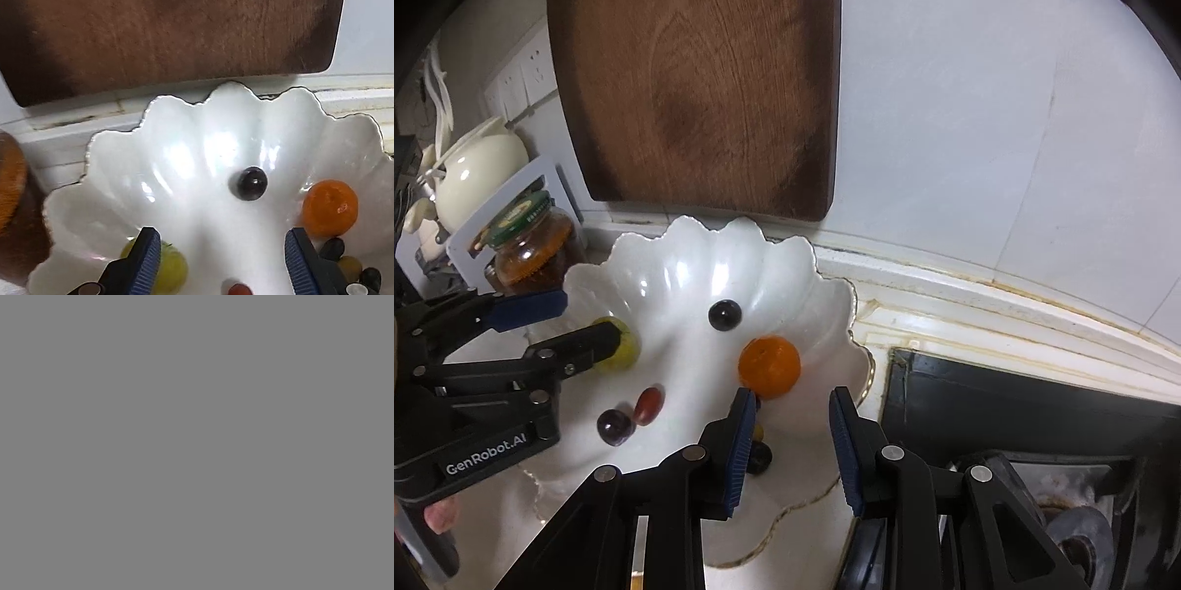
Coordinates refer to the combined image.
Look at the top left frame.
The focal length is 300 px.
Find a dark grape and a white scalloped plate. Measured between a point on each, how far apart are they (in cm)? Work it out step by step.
Dark grape: at (251, 184), depth ≈ 24.2 cm
White scalloped plate: at (226, 129), depth ≈ 26.6 cm
Offset in the image plane ≈ 5.1 cm
Depth offset = 26.6 - 24.2 = 2.4 cm
Total distance = √(offset in the image plane² + depth offset²) = √(5.1² + 2.4²) = 5.6 cm
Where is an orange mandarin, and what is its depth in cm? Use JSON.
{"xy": [330, 208], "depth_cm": 21.0}
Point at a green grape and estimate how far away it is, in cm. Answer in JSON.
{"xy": [173, 268], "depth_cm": 18.7}
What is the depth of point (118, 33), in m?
0.184
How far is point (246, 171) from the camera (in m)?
0.245
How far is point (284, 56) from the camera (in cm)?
21.3
